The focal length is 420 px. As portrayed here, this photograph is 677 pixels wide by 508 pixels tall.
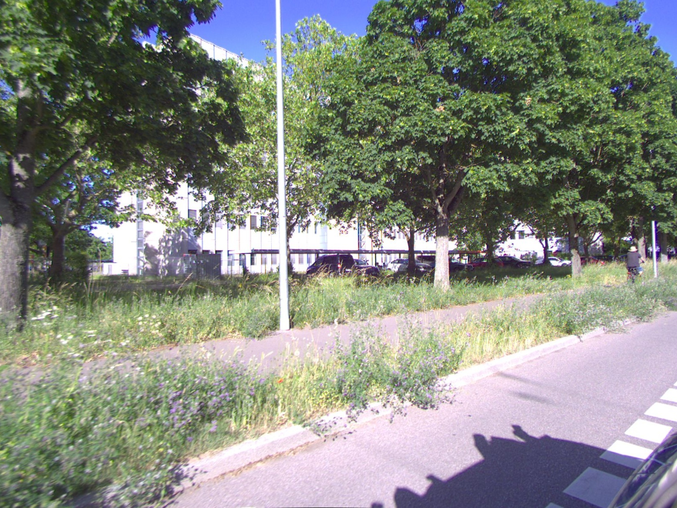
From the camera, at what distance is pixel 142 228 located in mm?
50436

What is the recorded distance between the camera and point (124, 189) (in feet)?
55.9

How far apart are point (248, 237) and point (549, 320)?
47969mm

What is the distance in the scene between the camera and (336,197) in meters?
12.1

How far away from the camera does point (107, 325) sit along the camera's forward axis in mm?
6732

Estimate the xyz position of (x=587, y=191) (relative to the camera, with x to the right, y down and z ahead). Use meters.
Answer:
(12.16, -2.91, 20.94)

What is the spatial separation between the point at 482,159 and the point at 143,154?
8.73 m

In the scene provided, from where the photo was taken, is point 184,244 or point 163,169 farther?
point 184,244

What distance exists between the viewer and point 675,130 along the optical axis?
62.8 ft

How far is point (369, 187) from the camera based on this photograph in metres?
11.6

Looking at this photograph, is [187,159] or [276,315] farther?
[276,315]

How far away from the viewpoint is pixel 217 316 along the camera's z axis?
25.8ft

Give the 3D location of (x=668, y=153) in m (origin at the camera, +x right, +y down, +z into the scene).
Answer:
(14.22, -4.21, 18.64)

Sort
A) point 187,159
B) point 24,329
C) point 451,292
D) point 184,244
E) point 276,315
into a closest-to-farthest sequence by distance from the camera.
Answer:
point 24,329 → point 187,159 → point 276,315 → point 451,292 → point 184,244

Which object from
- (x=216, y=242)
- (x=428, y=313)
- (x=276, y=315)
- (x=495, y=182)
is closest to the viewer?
(x=276, y=315)

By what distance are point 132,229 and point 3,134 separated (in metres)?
47.8

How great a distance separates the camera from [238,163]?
21.3 m

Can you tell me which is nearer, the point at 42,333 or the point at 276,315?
the point at 42,333

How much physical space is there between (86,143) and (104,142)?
912 mm

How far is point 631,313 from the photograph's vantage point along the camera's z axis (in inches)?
365

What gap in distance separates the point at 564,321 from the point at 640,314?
363 cm

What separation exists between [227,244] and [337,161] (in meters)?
41.1

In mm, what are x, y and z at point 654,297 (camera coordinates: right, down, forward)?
(7467, 997, 10238)
